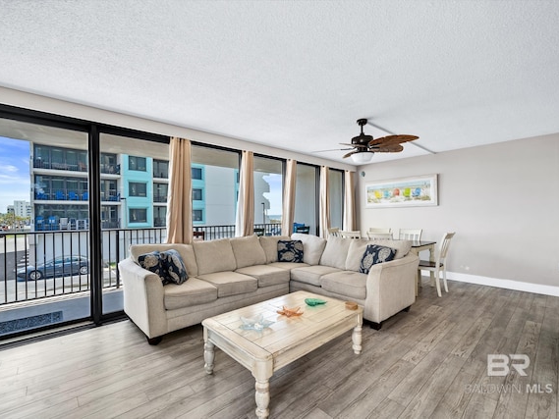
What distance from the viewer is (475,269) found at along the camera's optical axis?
485 centimetres

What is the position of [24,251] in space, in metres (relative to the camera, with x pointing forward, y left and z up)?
(3.54, 3.56, -0.59)

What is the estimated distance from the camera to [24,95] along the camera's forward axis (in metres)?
2.53

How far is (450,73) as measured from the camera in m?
2.28

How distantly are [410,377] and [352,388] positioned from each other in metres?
0.49

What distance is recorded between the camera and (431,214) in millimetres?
5363

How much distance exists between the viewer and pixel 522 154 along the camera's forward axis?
440 cm

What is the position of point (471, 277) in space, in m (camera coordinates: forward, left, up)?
(4.90, -3.47, -1.23)

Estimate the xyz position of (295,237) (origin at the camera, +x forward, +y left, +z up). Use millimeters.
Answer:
(4523, -260, -490)

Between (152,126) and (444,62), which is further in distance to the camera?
(152,126)

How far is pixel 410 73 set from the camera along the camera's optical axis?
89.9 inches

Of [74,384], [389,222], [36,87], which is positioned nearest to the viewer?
[74,384]

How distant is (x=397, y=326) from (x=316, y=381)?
56.5 inches

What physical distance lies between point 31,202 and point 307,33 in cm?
350

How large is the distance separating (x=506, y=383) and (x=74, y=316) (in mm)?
4282

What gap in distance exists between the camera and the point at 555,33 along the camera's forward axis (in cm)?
178

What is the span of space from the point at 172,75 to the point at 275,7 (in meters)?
1.18

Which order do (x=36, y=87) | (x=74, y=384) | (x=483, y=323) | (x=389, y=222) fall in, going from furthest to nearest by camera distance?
(x=389, y=222)
(x=483, y=323)
(x=36, y=87)
(x=74, y=384)

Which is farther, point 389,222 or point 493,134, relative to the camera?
point 389,222

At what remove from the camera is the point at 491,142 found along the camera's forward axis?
4.62 m

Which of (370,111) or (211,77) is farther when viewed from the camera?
(370,111)

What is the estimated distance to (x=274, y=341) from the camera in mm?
1740

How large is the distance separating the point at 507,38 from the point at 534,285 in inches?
165
